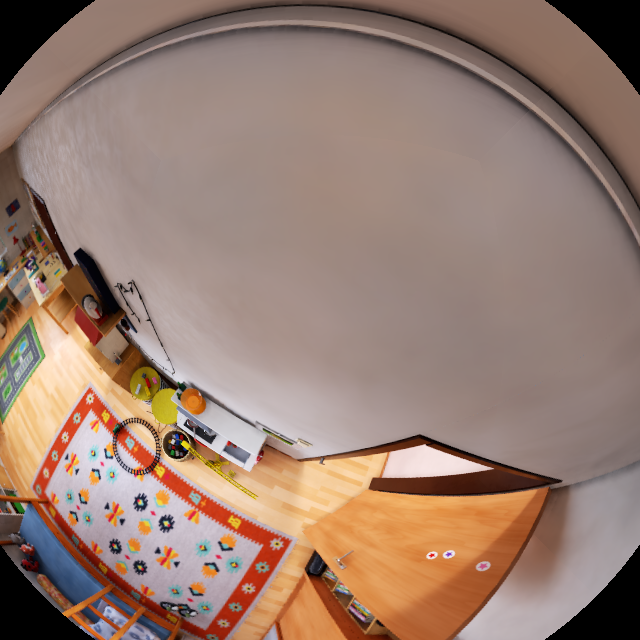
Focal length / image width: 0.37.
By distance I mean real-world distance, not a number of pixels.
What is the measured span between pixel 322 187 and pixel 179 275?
0.360 m

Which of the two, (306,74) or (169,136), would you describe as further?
(169,136)

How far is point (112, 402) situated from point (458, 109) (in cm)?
314.5

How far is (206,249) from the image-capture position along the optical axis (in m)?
0.318

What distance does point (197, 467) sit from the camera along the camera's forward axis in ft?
5.805

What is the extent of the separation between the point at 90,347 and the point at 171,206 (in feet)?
7.857

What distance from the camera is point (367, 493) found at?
188.2 centimetres

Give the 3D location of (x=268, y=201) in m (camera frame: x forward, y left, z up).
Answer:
(0.221, 0.054, 0.124)

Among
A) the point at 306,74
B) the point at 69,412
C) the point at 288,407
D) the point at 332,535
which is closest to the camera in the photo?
the point at 306,74

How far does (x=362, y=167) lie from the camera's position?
6.41 inches

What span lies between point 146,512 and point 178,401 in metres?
1.569

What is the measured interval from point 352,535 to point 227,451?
3.774ft

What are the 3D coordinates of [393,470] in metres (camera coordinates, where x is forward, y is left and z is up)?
(1.977, -0.747, -1.529)

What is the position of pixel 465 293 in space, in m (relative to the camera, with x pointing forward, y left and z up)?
(0.203, -0.145, 0.026)

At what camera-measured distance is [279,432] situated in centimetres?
116.6

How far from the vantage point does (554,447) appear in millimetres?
309

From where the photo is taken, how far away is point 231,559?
1.284 metres

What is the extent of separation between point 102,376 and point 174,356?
213.1 centimetres

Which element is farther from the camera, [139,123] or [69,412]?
[69,412]

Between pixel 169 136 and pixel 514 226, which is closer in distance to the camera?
pixel 514 226

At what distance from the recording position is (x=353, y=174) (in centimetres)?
17.0

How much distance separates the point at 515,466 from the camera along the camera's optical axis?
1.481ft

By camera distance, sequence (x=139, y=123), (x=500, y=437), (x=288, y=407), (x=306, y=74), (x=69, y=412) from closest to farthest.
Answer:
1. (x=306, y=74)
2. (x=139, y=123)
3. (x=500, y=437)
4. (x=288, y=407)
5. (x=69, y=412)
